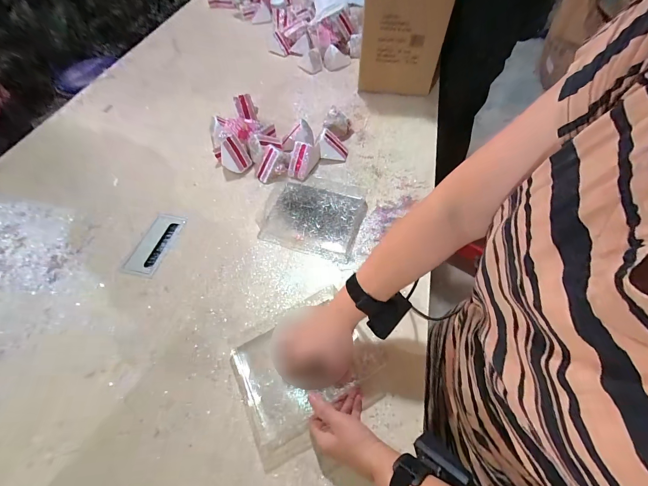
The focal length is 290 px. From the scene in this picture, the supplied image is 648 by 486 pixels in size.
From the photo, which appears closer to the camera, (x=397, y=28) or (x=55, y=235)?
(x=55, y=235)

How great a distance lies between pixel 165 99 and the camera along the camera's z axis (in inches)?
38.13

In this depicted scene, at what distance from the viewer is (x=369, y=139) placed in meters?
0.83

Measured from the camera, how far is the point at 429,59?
862 mm

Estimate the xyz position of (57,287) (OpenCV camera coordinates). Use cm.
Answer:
(-54.0, 8.9, 59.5)

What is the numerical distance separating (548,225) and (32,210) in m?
0.99

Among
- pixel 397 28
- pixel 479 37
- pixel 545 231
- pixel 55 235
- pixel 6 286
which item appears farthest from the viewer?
pixel 479 37

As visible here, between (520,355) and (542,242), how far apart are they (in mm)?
88

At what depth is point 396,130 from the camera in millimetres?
845

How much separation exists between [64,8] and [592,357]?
9.651 ft

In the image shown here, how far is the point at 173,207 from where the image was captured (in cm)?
70.5

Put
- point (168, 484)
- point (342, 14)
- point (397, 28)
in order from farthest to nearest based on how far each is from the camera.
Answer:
1. point (342, 14)
2. point (397, 28)
3. point (168, 484)

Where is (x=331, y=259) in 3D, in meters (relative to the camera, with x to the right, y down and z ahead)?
(0.017, 0.035, 0.619)

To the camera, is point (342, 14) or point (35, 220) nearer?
point (35, 220)

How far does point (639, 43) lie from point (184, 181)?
2.620 feet

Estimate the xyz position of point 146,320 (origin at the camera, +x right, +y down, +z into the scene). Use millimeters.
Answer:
(-333, 145, 552)

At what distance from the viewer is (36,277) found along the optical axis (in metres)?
0.61

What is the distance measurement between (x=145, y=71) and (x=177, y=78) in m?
0.10

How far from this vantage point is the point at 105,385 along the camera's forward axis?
0.49 meters

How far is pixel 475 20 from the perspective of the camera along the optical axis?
848mm

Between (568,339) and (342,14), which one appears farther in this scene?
(342,14)

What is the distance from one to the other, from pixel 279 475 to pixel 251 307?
0.26 m

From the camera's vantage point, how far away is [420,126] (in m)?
0.86
